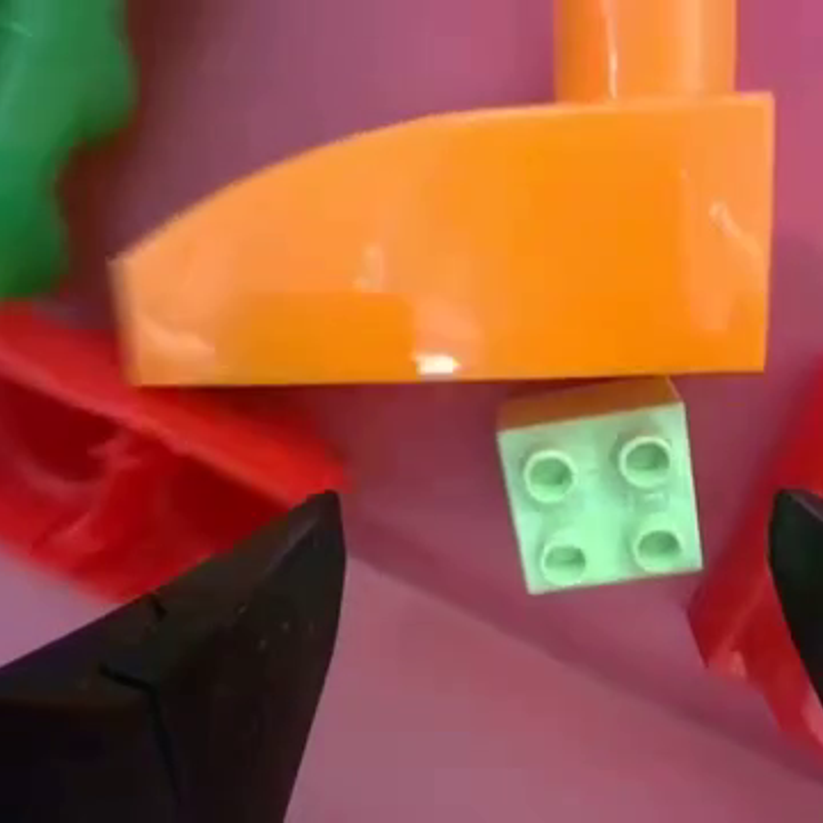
side shift to align with the curved orange block @ (x=499, y=243) ... 1.1 centimeters left
the curved orange block @ (x=499, y=243) distance along gripper axis ... 1.2 centimeters
vertical aim offset for the curved orange block @ (x=499, y=243), gripper frame ... 4.0 centimeters up
